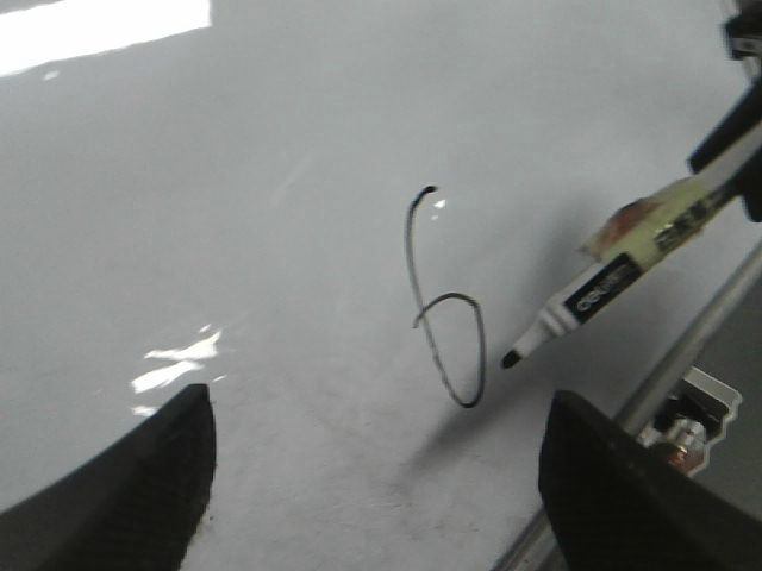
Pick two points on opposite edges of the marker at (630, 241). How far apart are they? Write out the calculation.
True size ≈ 2.8 cm
Endpoints: (611, 218), (651, 267)
Apparent size = √((651 - 611)² + (267 - 218)²) = 63 px
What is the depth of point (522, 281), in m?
0.31
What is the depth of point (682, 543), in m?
0.07
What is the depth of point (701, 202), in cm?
23.5
